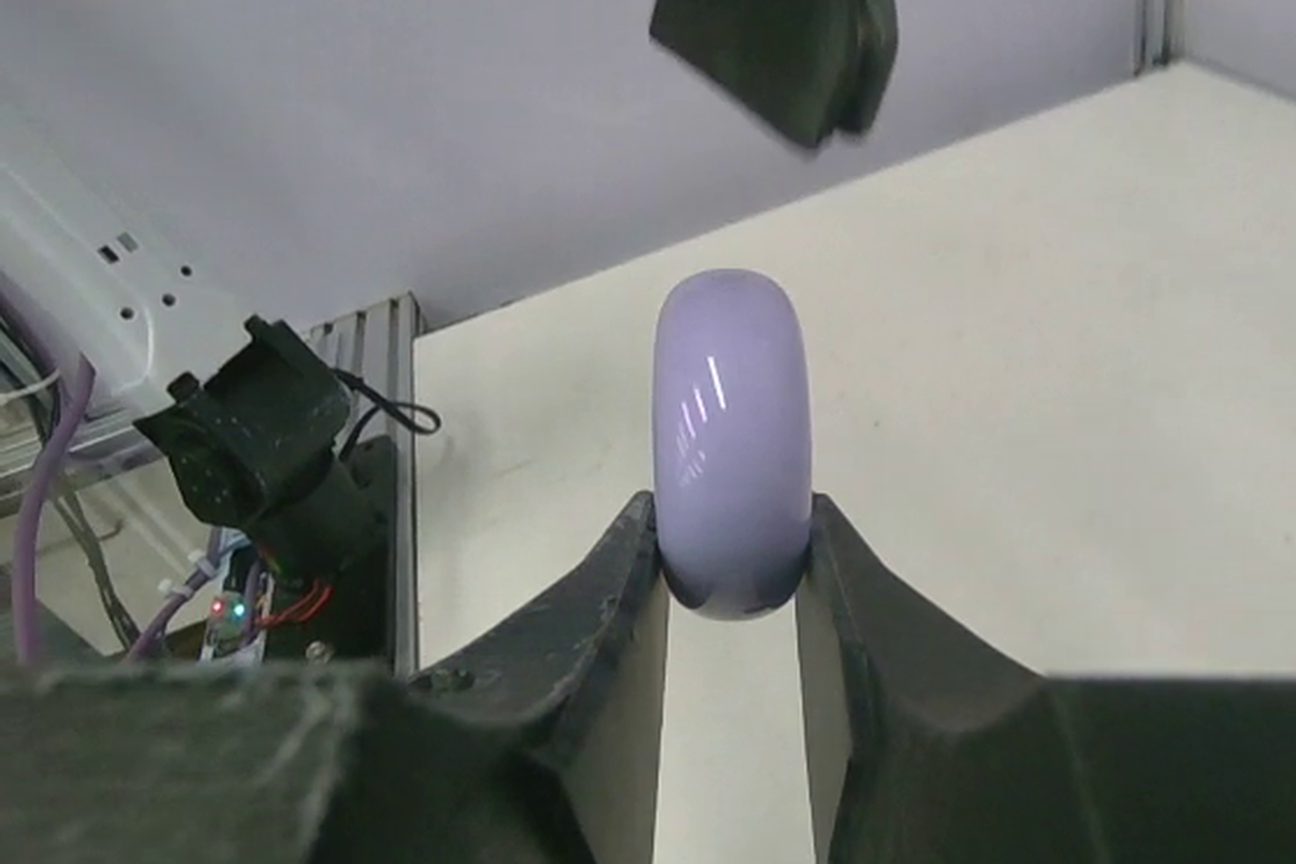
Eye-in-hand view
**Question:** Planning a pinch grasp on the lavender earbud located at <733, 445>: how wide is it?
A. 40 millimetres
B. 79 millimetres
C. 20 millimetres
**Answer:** C.

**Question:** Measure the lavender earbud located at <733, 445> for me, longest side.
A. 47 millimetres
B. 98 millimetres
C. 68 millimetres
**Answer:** A.

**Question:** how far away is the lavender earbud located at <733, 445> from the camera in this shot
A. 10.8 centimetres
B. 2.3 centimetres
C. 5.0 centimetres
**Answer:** A.

